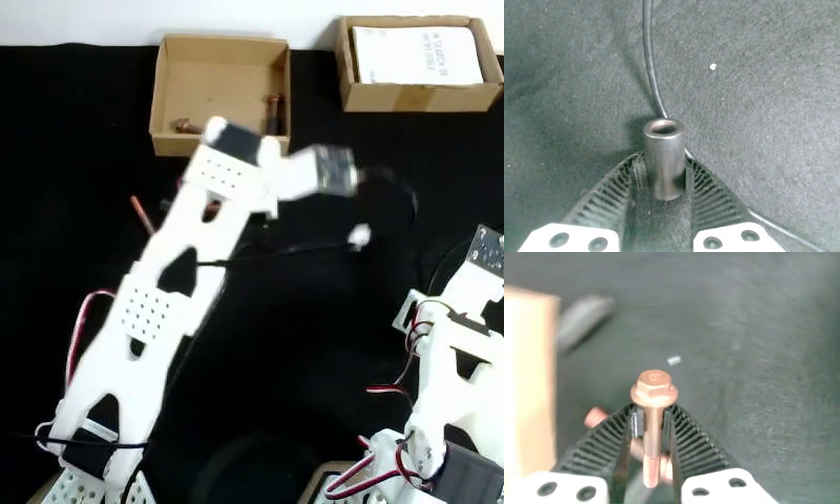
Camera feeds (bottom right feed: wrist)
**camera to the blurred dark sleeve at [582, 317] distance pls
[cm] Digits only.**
15.3

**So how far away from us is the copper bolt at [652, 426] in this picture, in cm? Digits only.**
12.6

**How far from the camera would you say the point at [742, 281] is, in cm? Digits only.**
13.0

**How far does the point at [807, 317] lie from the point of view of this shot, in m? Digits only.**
0.131

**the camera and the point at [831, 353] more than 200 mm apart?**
no

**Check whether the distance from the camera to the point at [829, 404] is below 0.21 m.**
yes

